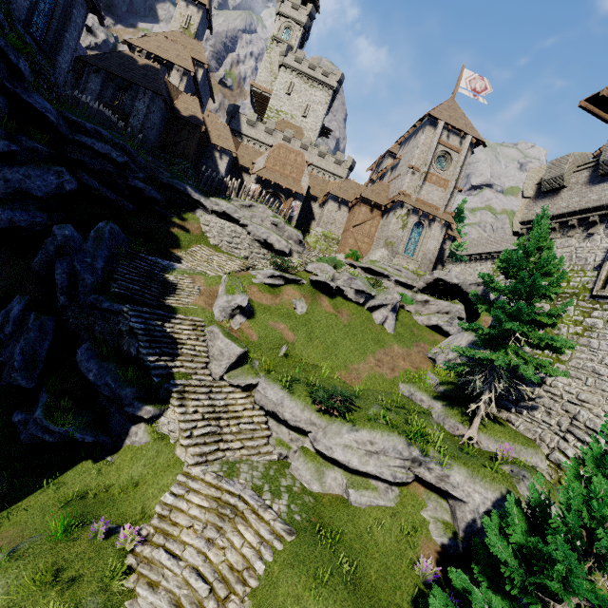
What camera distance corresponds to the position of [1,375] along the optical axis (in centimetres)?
1285

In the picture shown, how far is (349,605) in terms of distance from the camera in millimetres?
7500

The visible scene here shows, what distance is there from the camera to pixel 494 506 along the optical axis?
9.55m

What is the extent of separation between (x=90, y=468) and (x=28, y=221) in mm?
13298

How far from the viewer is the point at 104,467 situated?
432 inches

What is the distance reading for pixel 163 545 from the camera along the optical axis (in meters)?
8.59

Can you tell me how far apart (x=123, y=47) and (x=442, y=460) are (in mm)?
103639

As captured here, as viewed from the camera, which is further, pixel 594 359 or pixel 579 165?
pixel 579 165

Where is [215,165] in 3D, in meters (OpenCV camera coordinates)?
(-9.76, -15.19, 33.41)

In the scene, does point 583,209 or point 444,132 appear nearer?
point 583,209

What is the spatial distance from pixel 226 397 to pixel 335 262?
13.4m

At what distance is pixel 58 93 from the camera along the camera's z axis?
19547 millimetres

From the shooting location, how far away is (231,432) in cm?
1257

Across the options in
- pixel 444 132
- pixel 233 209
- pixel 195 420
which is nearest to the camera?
pixel 195 420

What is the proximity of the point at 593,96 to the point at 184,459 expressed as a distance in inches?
1314

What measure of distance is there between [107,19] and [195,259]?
3777 inches

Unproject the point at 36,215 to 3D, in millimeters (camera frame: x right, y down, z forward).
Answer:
(-14309, -4753, 16266)

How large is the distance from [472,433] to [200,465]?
11215 millimetres

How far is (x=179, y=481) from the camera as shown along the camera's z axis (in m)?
10.2

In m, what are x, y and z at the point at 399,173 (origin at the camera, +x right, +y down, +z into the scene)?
(10.59, -14.49, 33.72)

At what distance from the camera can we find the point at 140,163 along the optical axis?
2186 centimetres

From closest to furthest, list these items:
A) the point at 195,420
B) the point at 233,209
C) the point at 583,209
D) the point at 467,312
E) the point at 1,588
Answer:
the point at 1,588
the point at 195,420
the point at 583,209
the point at 233,209
the point at 467,312

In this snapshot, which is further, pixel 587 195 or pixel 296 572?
pixel 587 195
